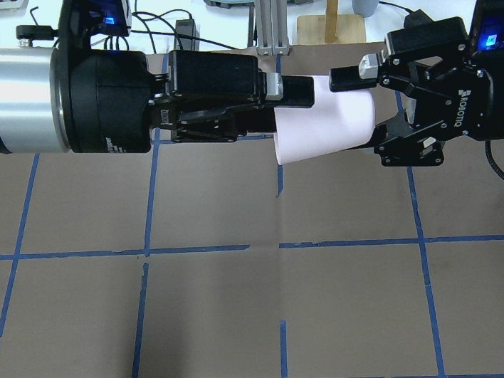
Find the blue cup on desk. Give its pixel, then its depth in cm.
(363, 7), 118.1 cm
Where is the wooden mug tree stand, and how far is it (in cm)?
(329, 27), 114.1 cm
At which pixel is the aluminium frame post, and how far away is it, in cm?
(271, 13), 97.4 cm
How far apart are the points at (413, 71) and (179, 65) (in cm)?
19.8
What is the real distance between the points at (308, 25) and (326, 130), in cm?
90.6
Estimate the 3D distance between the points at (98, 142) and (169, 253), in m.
0.544
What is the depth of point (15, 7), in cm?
129.2
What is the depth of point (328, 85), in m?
0.409
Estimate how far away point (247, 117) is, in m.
0.423
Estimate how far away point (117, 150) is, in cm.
37.6
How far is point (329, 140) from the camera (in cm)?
42.2
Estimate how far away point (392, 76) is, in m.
0.396
